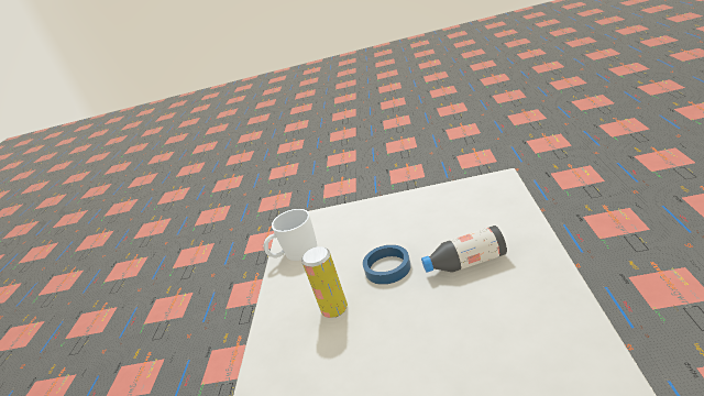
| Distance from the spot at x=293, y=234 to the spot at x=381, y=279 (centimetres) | 22.6 cm |
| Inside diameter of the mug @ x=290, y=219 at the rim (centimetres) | 8.1 cm |
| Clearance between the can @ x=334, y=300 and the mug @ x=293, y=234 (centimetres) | 16.3 cm |
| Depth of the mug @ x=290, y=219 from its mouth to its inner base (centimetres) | 8.4 cm |
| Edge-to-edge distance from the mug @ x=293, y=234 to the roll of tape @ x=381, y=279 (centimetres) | 14.5 cm |
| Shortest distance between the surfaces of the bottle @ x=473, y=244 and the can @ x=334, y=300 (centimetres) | 16.2 cm |
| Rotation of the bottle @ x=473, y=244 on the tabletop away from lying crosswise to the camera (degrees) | 12° |
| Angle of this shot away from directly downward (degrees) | 61° |
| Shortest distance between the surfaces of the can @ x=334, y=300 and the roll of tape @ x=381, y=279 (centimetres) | 6.8 cm |
